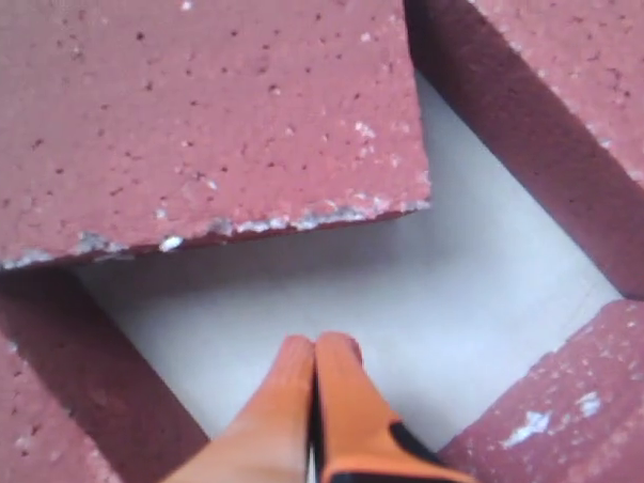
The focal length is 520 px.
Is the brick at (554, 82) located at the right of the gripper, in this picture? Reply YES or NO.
YES
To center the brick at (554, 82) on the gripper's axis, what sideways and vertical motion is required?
2.0in right, 2.5in up
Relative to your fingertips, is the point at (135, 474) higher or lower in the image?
Lower
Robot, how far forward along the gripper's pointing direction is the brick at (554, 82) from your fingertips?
Approximately 0.6in
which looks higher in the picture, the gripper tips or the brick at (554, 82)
The brick at (554, 82)
